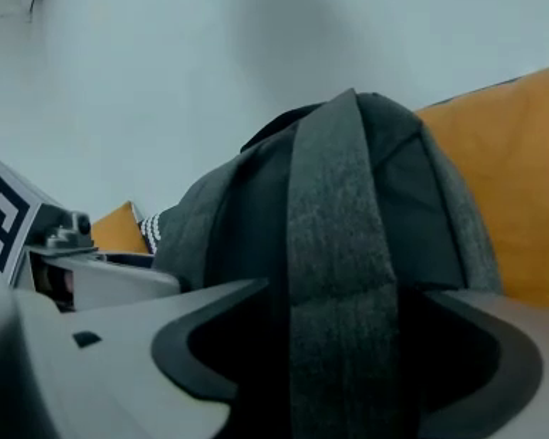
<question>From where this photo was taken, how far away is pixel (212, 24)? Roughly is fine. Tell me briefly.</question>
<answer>I'd say 40cm.</answer>
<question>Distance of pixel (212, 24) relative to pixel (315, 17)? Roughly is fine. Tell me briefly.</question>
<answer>Best guess: 27cm.</answer>
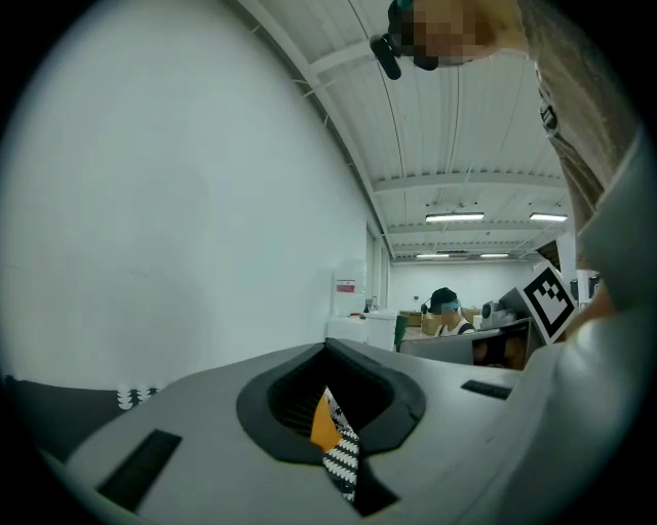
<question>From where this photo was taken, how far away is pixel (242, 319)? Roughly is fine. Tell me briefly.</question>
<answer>I'd say 61cm.</answer>
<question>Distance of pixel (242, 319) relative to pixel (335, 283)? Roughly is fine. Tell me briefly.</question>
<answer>Best guess: 88cm.</answer>
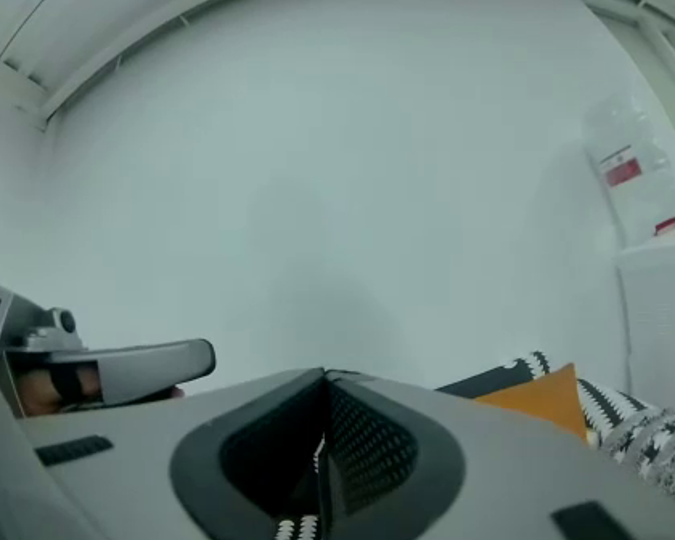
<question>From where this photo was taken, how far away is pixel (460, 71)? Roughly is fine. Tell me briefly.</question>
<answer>I'd say 74cm.</answer>
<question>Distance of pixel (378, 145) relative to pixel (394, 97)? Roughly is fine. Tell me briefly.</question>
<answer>Best guess: 23cm.</answer>
